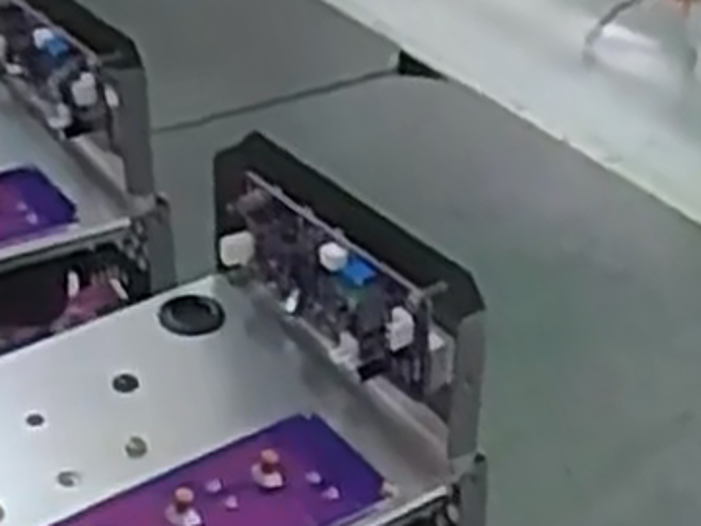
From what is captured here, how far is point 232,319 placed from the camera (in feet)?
2.016

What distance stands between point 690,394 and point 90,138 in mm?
335

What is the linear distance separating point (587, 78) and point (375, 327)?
0.695 m

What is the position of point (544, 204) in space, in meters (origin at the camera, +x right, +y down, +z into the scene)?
(0.125, -0.037, 0.949)

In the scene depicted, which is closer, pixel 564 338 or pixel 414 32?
pixel 564 338

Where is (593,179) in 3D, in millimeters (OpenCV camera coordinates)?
(163, -56, 984)

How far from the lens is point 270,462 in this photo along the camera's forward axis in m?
0.529

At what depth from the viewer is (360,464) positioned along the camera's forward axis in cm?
54.1

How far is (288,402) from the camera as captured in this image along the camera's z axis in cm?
56.8

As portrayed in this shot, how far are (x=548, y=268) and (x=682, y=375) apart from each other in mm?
127

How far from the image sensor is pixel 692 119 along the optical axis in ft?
3.686

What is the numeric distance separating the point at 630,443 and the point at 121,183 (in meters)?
0.286

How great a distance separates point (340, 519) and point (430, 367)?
0.206ft

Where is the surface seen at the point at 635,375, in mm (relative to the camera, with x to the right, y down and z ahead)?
(156, 61, 795)

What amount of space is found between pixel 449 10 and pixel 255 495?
84.5 cm

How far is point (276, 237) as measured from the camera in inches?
23.01

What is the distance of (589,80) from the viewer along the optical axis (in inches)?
46.81

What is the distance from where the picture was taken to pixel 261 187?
576 mm

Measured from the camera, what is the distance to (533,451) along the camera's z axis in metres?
0.739
